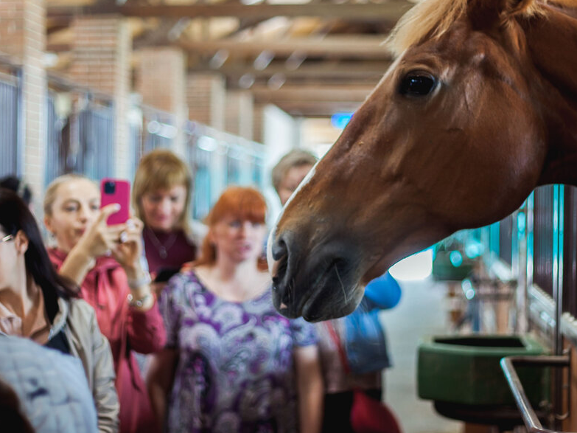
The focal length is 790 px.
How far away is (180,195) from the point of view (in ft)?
12.2

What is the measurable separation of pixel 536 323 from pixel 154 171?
1.78 m

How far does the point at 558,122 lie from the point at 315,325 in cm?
145

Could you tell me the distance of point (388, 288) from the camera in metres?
2.84

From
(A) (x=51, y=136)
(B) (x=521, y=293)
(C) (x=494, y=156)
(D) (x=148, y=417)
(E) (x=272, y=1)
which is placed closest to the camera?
(C) (x=494, y=156)

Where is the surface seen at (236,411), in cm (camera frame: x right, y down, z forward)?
(-17, 64, 257)

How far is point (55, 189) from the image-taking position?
3124 millimetres

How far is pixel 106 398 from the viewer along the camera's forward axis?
83.8 inches

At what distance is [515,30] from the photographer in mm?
1520

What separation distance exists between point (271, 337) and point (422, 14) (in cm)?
134

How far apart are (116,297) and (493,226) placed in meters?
4.95

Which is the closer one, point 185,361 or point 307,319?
point 307,319

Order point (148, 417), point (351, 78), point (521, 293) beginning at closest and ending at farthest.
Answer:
1. point (148, 417)
2. point (521, 293)
3. point (351, 78)

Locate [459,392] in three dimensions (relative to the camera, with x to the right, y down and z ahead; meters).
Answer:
(0.51, 0.53, 2.37)

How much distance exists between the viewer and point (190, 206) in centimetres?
387

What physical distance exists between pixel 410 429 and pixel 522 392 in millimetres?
5058

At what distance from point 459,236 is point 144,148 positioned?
204 inches

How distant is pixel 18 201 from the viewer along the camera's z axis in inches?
79.0

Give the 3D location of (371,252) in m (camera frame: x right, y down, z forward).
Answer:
(0.16, 0.07, 1.53)

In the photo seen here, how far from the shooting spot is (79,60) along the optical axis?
34.8 feet

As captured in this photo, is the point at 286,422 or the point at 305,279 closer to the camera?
the point at 305,279

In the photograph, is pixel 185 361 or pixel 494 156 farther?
pixel 185 361

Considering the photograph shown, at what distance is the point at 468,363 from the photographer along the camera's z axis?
234 centimetres
